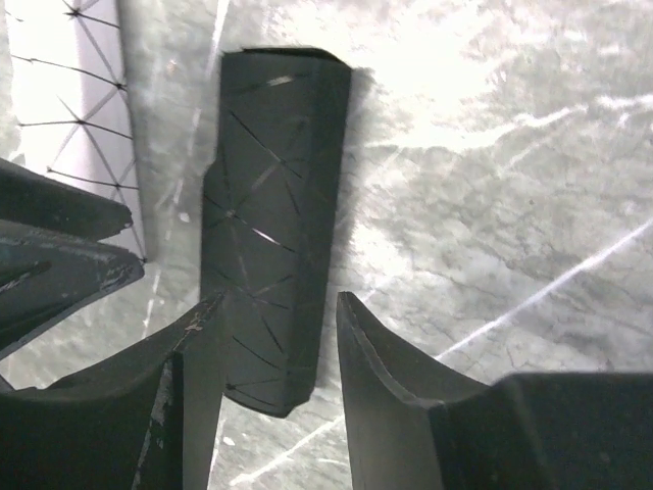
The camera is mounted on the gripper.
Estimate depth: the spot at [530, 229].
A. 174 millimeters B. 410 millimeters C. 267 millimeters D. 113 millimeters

A.

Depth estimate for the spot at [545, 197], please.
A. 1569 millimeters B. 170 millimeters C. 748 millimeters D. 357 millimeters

B.

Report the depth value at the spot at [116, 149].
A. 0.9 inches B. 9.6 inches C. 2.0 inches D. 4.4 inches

B.

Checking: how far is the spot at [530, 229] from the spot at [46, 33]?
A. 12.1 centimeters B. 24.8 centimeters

B.

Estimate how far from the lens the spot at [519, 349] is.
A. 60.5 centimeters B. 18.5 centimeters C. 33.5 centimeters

B.

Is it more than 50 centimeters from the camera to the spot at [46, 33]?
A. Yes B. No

B.

